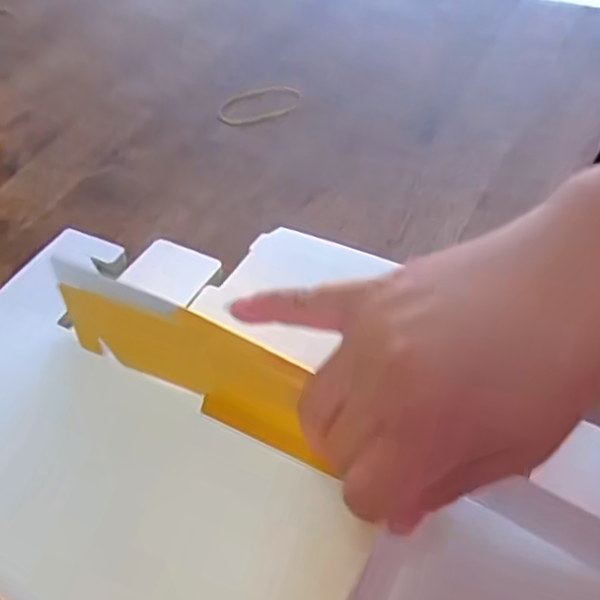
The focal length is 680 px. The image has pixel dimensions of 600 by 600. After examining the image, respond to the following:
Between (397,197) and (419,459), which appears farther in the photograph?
(397,197)

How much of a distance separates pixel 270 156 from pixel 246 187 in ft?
0.127

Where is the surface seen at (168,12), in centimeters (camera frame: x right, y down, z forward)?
(-12.1, -26.3, 61.8)

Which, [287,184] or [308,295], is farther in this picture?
[287,184]

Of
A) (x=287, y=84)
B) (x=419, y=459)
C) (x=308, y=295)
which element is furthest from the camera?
(x=287, y=84)

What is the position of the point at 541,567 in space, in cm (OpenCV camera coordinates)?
(9.3, 10.3, 26.4)

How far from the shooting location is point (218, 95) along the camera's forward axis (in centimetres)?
53.0

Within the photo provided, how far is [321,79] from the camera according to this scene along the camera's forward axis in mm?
528

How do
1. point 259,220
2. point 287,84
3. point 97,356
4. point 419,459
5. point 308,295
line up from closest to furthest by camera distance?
point 419,459 → point 308,295 → point 97,356 → point 259,220 → point 287,84

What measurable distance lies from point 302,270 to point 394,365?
0.169 metres

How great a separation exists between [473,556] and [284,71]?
0.404 meters

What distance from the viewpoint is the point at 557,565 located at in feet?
0.869

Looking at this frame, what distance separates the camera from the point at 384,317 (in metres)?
0.231

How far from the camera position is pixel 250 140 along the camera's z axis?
50.0 centimetres

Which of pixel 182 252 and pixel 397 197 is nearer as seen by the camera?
pixel 182 252

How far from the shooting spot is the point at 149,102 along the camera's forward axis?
53.4cm

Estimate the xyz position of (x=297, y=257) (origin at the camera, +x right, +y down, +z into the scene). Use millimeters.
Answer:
(-1, -24, 386)

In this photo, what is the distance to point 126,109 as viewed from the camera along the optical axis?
0.527 metres

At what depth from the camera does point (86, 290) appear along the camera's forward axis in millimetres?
309

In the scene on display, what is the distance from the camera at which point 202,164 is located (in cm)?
48.4

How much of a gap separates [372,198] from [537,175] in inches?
4.10

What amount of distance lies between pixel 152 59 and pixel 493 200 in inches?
12.53
